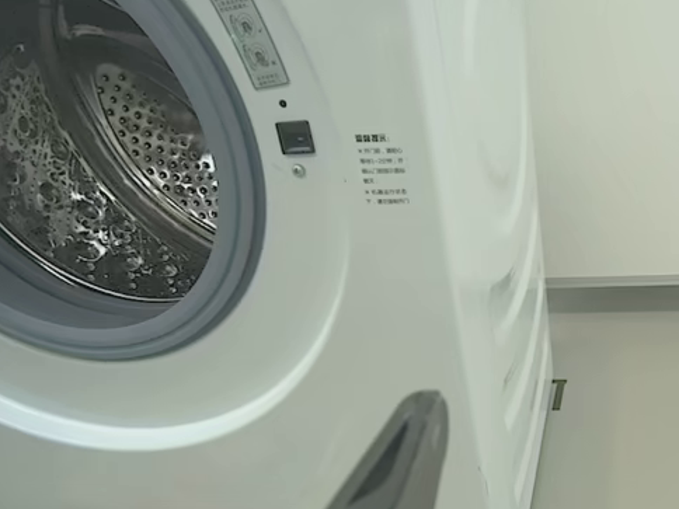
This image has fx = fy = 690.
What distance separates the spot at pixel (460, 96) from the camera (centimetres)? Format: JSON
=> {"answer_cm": 51.6}
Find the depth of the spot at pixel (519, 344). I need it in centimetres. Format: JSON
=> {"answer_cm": 71.6}
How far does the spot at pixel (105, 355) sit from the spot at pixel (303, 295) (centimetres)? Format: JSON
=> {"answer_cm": 18.0}
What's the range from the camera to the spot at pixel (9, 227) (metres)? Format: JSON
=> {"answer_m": 0.726}
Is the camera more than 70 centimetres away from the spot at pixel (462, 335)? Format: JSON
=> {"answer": false}
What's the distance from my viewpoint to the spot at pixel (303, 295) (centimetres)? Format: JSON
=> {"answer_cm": 53.6}
